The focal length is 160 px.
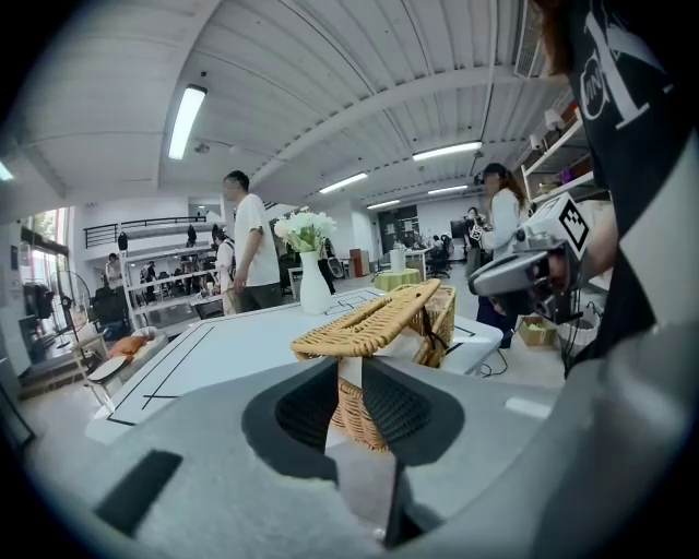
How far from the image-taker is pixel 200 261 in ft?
7.613

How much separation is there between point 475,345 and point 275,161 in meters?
3.499

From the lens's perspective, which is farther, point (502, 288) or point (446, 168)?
point (446, 168)

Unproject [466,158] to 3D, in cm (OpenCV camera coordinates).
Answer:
(279.0, -278.0, 293.8)

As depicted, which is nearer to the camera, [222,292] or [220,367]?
[220,367]

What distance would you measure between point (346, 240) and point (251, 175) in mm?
3234

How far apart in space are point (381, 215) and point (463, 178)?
9.620 ft

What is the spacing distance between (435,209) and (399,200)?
1269mm

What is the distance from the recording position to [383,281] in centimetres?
175.6

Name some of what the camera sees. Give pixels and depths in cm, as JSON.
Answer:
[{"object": "white shirt", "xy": [265, 256], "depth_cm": 107.6}]

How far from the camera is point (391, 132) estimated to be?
7.333 ft

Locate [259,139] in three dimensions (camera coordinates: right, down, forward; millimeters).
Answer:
(-1381, -2083, 1896)

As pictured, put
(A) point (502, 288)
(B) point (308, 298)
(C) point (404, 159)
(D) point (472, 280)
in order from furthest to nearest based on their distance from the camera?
(C) point (404, 159), (B) point (308, 298), (D) point (472, 280), (A) point (502, 288)

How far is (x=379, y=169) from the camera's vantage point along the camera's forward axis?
3607mm

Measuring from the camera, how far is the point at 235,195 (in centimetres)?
112.4

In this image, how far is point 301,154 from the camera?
2.606 m

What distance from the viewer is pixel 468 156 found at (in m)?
2.842

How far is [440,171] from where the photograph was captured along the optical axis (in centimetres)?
376.1
